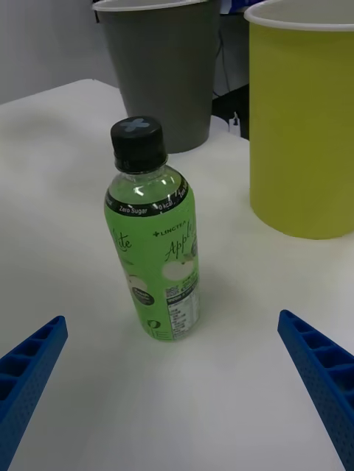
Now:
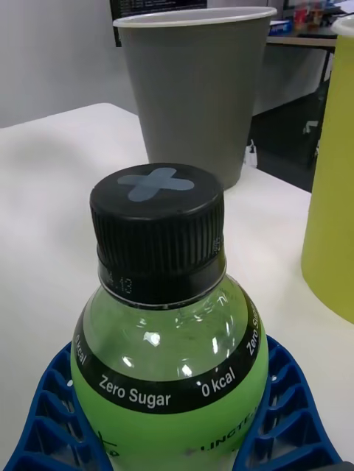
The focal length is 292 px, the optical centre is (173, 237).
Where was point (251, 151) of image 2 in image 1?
[235, 124]
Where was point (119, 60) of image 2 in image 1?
[100, 36]
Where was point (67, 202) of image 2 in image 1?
[63, 164]
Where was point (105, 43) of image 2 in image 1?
[86, 19]
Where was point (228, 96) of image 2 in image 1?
[190, 65]
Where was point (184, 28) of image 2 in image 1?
[149, 11]
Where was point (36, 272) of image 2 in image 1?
[44, 215]
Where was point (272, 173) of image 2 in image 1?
hidden
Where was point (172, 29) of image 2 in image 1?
[139, 12]
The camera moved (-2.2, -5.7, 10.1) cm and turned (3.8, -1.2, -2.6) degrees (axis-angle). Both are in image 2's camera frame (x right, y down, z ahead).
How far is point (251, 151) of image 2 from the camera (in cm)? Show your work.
Match in image 1: (235, 124)
Lens distortion: small
Without the rotation = (235, 124) rotated by (-3.8, 1.2, 2.6) degrees = (244, 148)
Shift in x = 244 - 251 = -7 px, too small to triangulate
Estimated depth ≈ 215.9 cm
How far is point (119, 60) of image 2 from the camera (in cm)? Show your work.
Match in image 1: (100, 36)
Lens distortion: too large to triangulate
Estimated depth ≈ 169.2 cm
